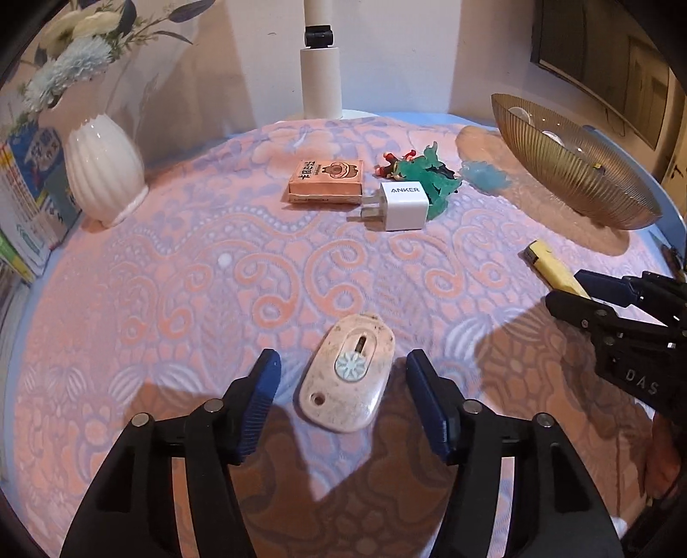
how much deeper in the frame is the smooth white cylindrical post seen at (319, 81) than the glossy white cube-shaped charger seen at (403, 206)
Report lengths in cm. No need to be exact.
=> 8 centimetres
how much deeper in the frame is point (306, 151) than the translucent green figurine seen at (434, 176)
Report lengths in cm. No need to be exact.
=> 6 centimetres
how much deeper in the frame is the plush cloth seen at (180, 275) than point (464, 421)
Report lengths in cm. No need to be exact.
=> 9 centimetres
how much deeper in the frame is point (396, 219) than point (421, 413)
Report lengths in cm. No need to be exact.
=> 7 centimetres
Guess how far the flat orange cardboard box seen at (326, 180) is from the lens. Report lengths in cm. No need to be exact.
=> 18 centimetres
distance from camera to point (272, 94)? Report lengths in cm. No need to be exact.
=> 30 centimetres
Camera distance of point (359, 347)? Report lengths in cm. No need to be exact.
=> 12 centimetres
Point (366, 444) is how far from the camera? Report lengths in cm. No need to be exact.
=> 10 centimetres
